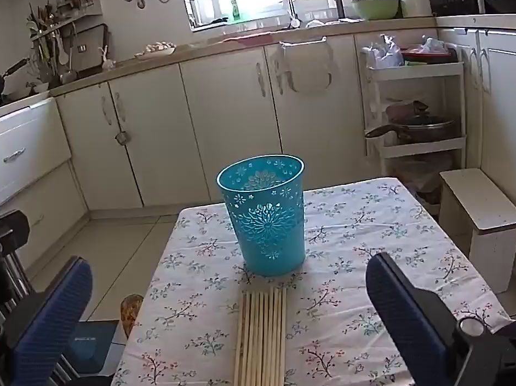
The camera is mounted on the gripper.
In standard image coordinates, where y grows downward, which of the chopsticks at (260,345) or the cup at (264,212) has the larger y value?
The chopsticks.
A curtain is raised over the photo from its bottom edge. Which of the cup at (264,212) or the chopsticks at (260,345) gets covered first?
The chopsticks.
